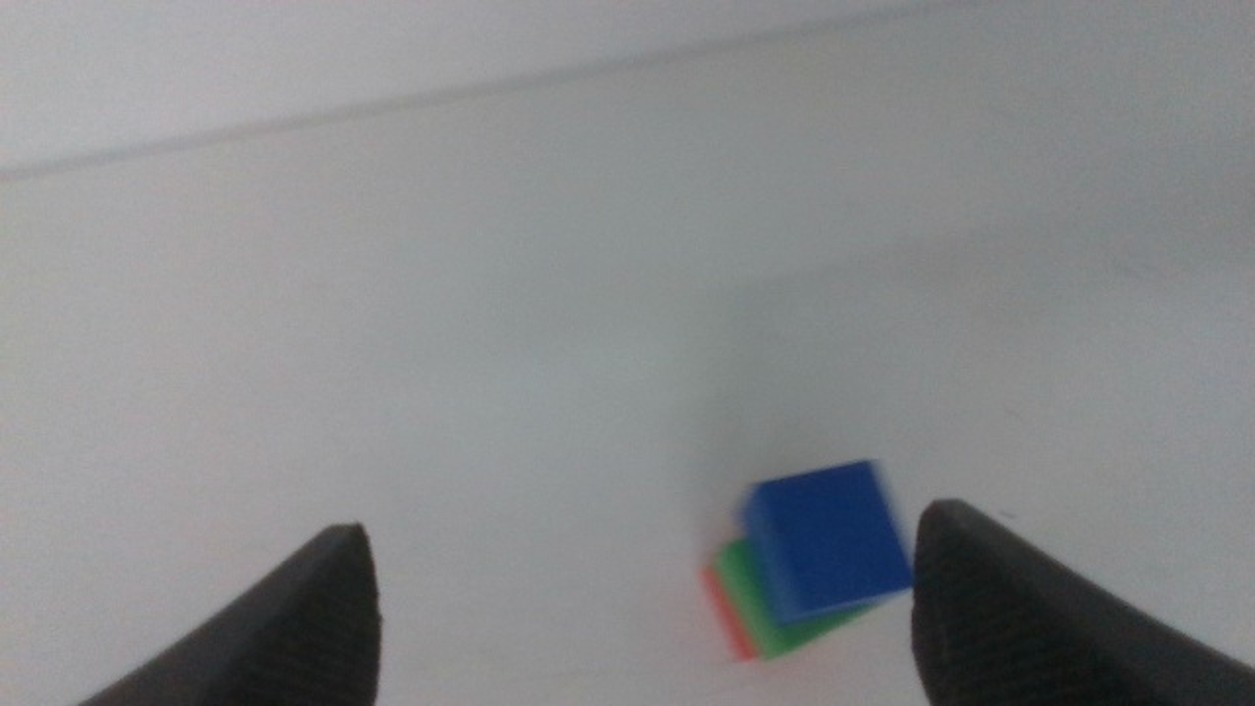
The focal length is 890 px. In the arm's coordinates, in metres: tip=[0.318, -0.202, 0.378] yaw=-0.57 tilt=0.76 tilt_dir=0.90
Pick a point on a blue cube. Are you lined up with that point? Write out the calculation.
Blue cube: at (830, 534)
Where the gripper would land if it went straight down: (584, 689)
Gap right in the image ≈ 0.087 m
Gap up in the image ≈ 0.046 m
Image right, in the arm's axes = (cos(yaw), sin(yaw)) = (cos(-0.57), sin(-0.57)) = (0.842, -0.540)
Image up, in the arm's axes = (-sin(yaw), cos(yaw)) = (0.540, 0.842)
Move = gap right × image right + gap up × image up = 0.087 × (0.842, -0.540) + 0.046 × (0.540, 0.842) = (0.098, -0.008) m
Target = tip + move = (0.318, -0.202) + (0.098, -0.008) = (0.416, -0.210) m
Distance to move = √(0.098² + (-0.008)²) = 0.098 m
Lined up (within 0.02 m)? 0.098 ≥ 0.02, so no
